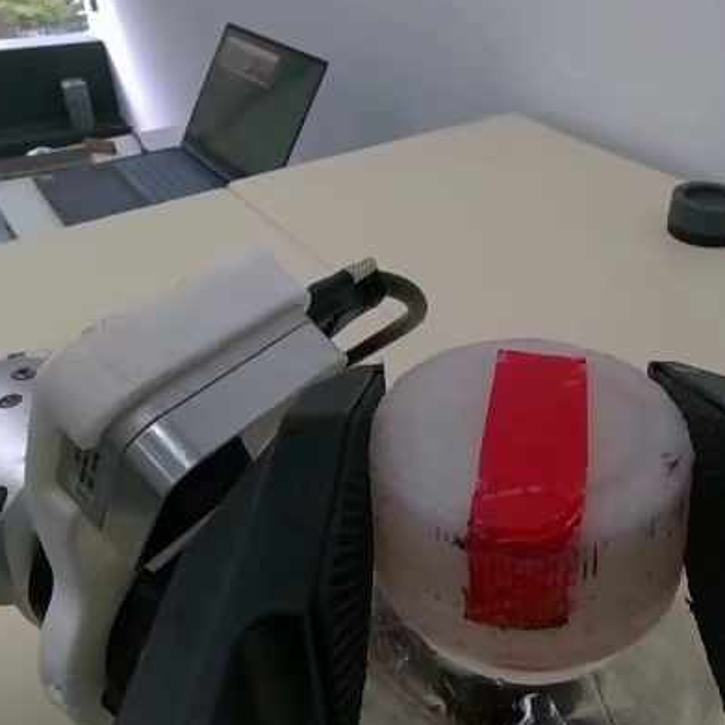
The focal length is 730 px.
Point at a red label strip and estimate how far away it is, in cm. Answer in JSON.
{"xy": [533, 468], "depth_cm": 7.6}
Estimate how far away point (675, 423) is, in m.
0.083
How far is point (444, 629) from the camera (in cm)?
7.9
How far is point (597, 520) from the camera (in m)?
0.072
